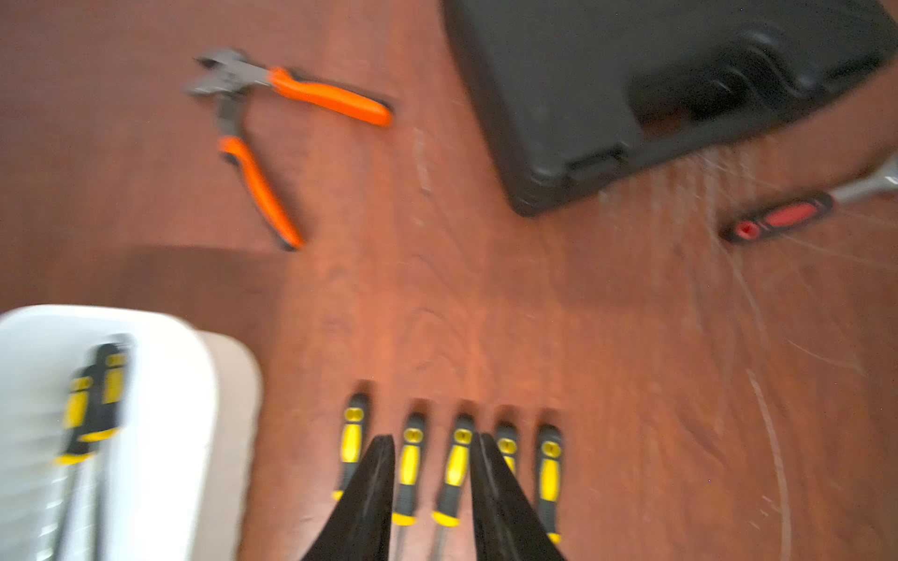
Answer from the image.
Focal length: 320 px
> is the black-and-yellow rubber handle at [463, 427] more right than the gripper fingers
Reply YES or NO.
YES
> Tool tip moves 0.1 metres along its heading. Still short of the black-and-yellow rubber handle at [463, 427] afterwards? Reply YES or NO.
NO
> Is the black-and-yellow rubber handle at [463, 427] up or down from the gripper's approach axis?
down
